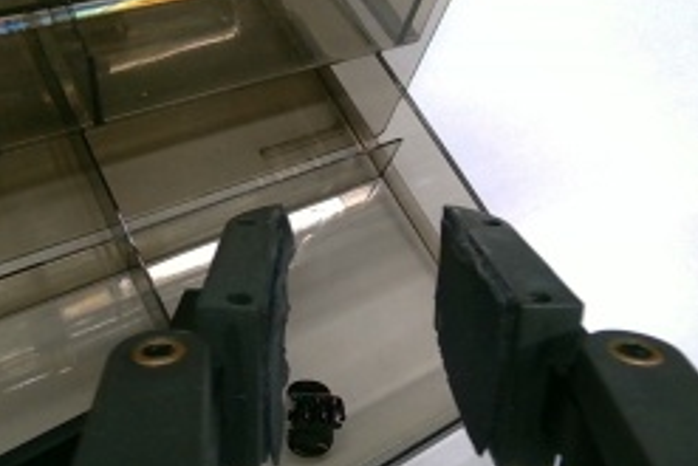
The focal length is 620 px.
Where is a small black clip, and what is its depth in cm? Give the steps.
Pixel: (315, 408)
Endpoints: (315, 382), (315, 456)
Span in the image = 456 - 382 = 74 px
True span ≈ 1.6 cm
Depth = focal length · true span / span in the image = 620 · 1.6 / 74 = 13.4 cm
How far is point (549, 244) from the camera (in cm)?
17.8
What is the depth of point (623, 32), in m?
0.235
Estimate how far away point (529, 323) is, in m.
0.062
